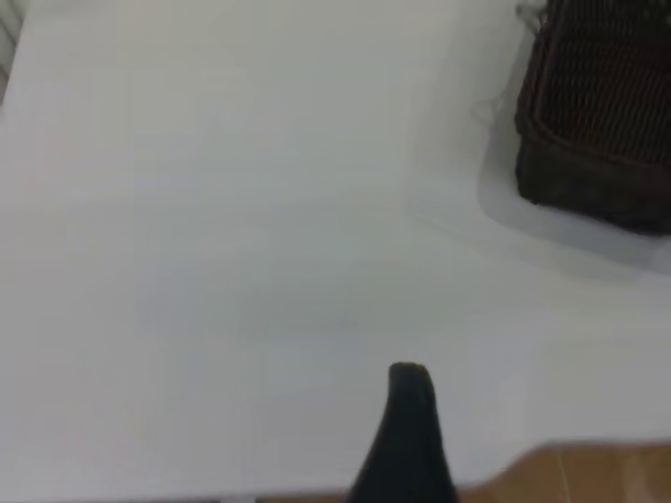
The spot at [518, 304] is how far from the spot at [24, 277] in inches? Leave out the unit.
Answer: 16.0
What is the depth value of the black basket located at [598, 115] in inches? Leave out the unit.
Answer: 22.3
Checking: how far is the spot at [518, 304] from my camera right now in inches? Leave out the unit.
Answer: 20.9
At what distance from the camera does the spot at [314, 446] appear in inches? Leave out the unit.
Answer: 18.3
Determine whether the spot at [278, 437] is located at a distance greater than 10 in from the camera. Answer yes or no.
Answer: Yes.
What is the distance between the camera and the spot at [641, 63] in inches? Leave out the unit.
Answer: 23.2
